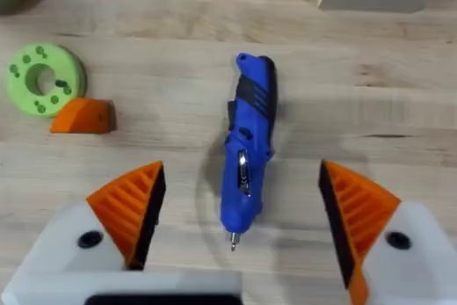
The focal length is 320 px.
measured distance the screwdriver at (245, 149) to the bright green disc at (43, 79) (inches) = 10
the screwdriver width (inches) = 2
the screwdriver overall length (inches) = 8
